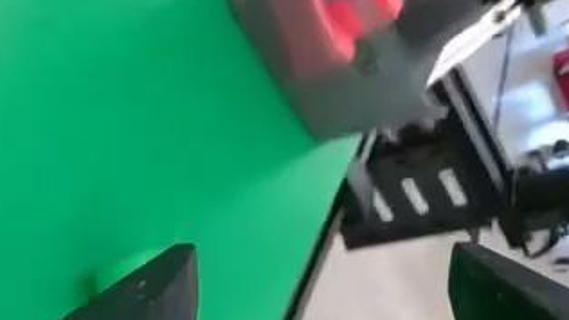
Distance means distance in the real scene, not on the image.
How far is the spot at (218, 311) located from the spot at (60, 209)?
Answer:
9.1 centimetres
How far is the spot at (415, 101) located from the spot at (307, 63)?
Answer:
6.4 centimetres
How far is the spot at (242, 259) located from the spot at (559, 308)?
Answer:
22.8 centimetres
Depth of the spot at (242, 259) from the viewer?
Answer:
29.5 centimetres
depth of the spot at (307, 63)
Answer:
33.2 centimetres
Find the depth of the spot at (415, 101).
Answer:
31.9 centimetres
